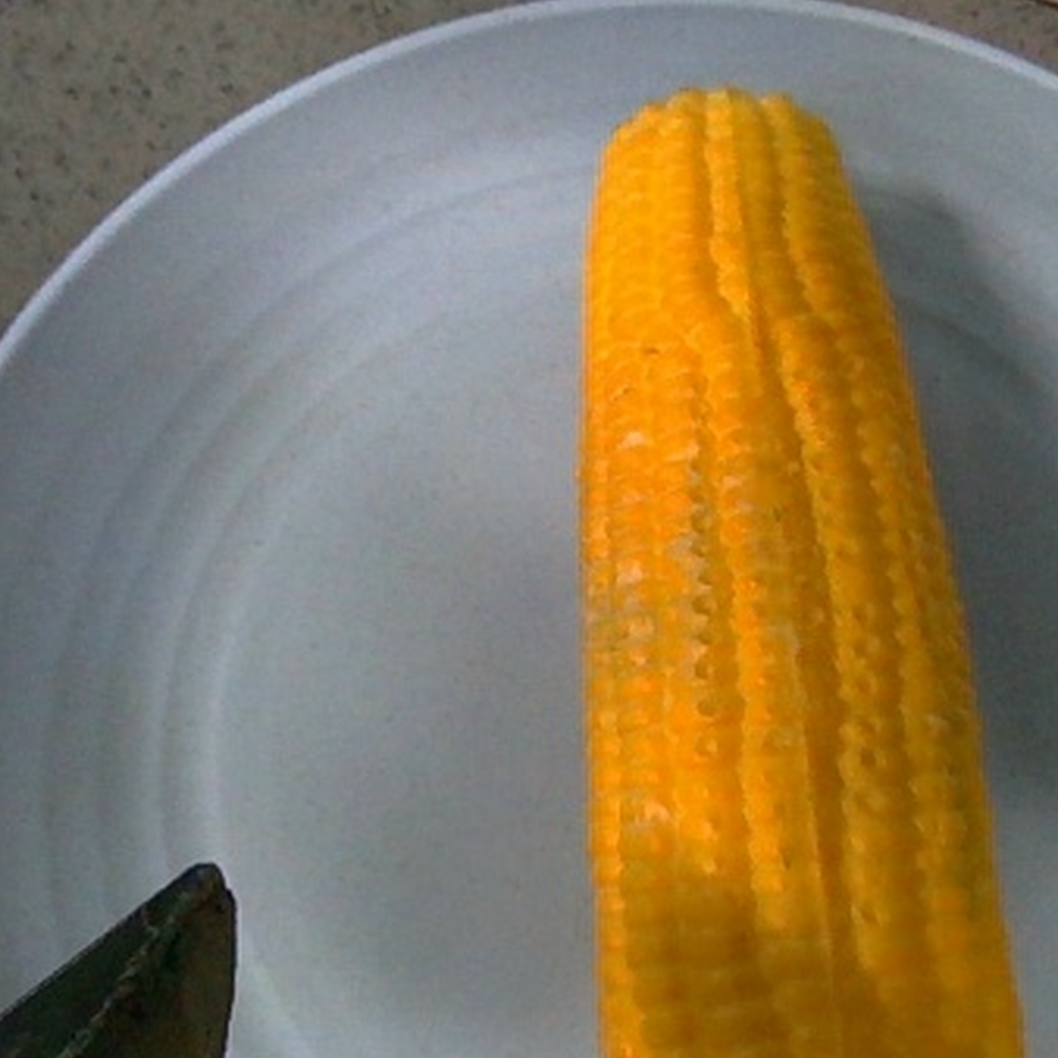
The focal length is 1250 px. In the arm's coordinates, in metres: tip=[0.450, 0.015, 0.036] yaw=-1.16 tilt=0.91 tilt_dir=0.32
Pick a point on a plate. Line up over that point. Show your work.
Plate: at (226, 602)
Spot straight below the gripper: (669, 951)
Offset right in the image ~ -0.061 m
Offset up in the image ~ 0.054 m
Image right, in the arm's axes = (cos(yaw), sin(yaw)) = (cos(-1.16), sin(-1.16)) = (0.399, -0.917)
Image up, in the arm's axes = (-sin(yaw), cos(yaw)) = (0.917, 0.399)
Move = offset right * image right + offset up * image up = -0.061 * (0.399, -0.917) + 0.054 * (0.917, 0.399) = (0.025, 0.077) m
Goal = tip + move = (0.450, 0.015) + (0.025, 0.077) = (0.475, 0.092) m
Distance to move = sqrt(0.025**2 + 0.077**2) = 0.081 m
Lined up to begin with (within 0.02 m)? 0.081 >= 0.02, so no
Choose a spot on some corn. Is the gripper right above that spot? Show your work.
Corn: at (812, 1031)
Spot straight below the gripper: (669, 951)
Offset right in the image ~ 0.015 m
Offset up in the image ~ -0.008 m
Image right, in the arm's axes = (cos(yaw), sin(yaw)) = (cos(-1.16), sin(-1.16)) = (0.399, -0.917)
Image up, in the arm's axes = (-sin(yaw), cos(yaw)) = (0.917, 0.399)
Move = offset right * image right + offset up * image up = 0.015 * (0.399, -0.917) + (-0.008) * (0.917, 0.399) = (-0.001, -0.017) m
Goal = tip + move = (0.450, 0.015) + (-0.001, -0.017) = (0.449, -0.002) m
Distance to move = sqrt((-0.001)**2 + (-0.017)**2) = 0.017 m
Lined up (within 0.02 m)? 0.017 < 0.02, so yes
